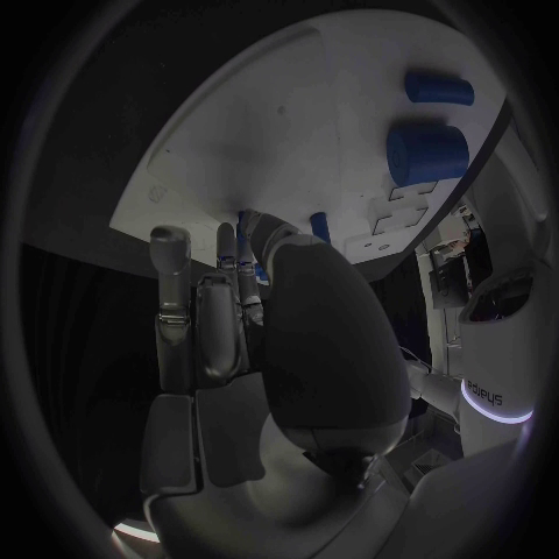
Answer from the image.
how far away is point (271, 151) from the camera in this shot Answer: The depth of point (271, 151) is 0.081 m.
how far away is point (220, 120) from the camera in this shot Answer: The depth of point (220, 120) is 0.059 m.
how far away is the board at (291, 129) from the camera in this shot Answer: The depth of the board at (291, 129) is 0.069 m.
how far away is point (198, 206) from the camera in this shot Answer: The depth of point (198, 206) is 0.111 m.
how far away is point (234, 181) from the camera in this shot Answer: The depth of point (234, 181) is 0.096 m.
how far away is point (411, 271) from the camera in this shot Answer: The depth of point (411, 271) is 1.090 m.
